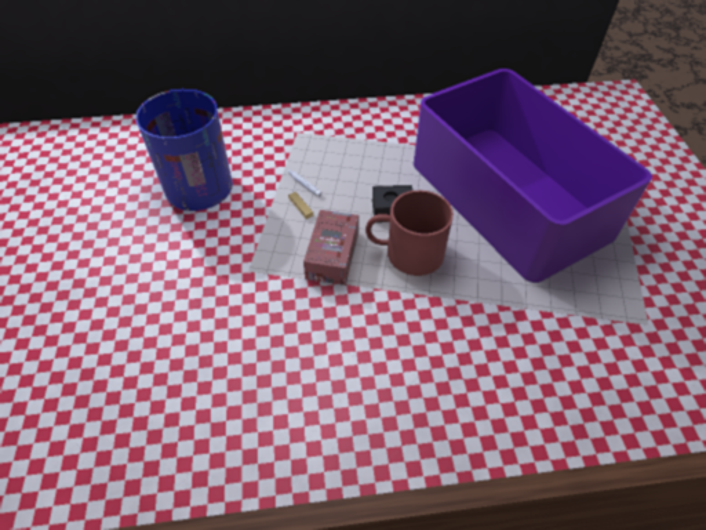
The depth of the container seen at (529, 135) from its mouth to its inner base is 12.8 cm.
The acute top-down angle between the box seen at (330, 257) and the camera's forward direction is 11 degrees.
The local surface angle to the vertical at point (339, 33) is 0 degrees.
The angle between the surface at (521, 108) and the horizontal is 90 degrees.
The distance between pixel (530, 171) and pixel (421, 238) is 33.4 cm.
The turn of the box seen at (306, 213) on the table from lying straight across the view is 56 degrees.
